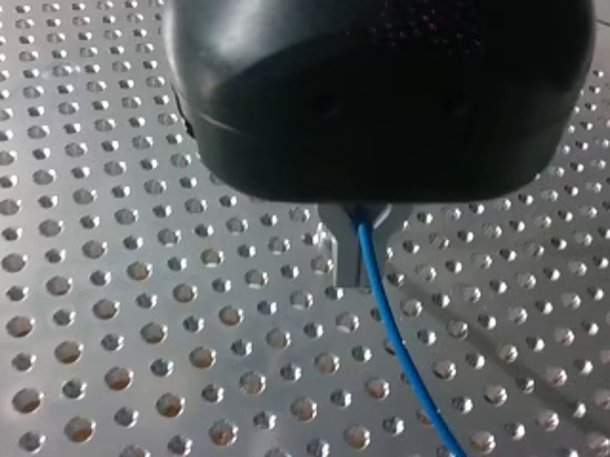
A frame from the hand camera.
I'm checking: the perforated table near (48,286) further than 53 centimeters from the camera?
no
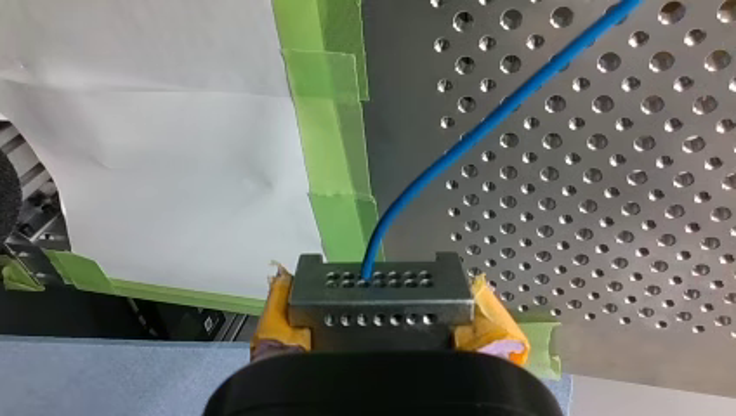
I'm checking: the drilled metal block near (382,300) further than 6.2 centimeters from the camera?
yes
